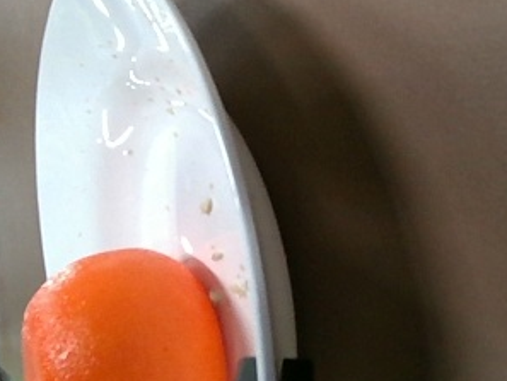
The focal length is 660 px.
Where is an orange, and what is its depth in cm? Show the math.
Location: (122, 337)
Opposite edges: (25, 380), (220, 338)
Apparent size = √((220 - 25)² + (380 - 338)²) = 199 px
Actual size ≈ 5.6 cm
Depth = focal length · actual size / apparent size = 660 · 5.6 / 199 = 18.6 cm
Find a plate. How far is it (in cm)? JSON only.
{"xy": [144, 164], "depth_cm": 25.1}
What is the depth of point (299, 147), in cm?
18.0
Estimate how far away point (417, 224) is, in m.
0.147
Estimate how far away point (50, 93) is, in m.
0.263
